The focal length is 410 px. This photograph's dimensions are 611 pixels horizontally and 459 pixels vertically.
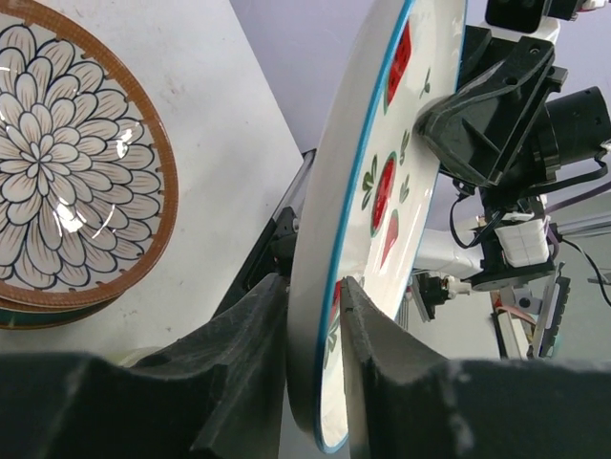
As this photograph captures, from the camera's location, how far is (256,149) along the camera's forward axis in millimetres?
637

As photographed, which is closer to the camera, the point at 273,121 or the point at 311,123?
the point at 273,121

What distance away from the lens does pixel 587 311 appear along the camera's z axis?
2814 mm

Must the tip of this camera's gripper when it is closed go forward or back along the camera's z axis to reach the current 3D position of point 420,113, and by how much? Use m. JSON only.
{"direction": "forward", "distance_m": 0.073}

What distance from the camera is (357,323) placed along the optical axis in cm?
9.5

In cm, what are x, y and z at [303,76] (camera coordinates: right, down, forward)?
(-0.3, -27.8, 75.8)

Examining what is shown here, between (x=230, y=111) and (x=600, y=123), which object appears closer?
(x=600, y=123)

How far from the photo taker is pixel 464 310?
115.49 inches

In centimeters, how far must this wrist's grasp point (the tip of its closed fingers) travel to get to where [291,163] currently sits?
60.3

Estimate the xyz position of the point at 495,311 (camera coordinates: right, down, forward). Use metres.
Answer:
(1.438, 0.614, 3.026)

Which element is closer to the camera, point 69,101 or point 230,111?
point 69,101

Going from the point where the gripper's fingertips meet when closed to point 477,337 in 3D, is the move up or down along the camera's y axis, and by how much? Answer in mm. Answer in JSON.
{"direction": "down", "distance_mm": 749}

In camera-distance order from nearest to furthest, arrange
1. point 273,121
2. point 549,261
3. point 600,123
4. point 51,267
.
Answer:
point 51,267
point 600,123
point 549,261
point 273,121

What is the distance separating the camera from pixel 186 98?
0.51 meters

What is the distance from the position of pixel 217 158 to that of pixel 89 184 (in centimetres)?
22.8

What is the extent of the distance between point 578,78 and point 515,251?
0.39m

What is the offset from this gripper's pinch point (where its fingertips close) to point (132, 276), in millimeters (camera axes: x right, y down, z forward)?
(-130, 16, 161)

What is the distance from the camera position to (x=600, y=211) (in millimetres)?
778

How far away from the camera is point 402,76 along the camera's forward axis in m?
0.17

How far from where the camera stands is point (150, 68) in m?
0.46

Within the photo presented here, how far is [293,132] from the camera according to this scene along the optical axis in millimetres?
823

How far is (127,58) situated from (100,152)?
15.1cm

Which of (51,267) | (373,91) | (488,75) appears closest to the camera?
(373,91)

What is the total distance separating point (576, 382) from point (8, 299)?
0.27m

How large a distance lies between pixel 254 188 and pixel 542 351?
0.57 meters

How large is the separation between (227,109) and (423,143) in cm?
40.1

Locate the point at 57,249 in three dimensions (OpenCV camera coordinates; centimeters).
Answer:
(-17.0, 1.3, 29.0)
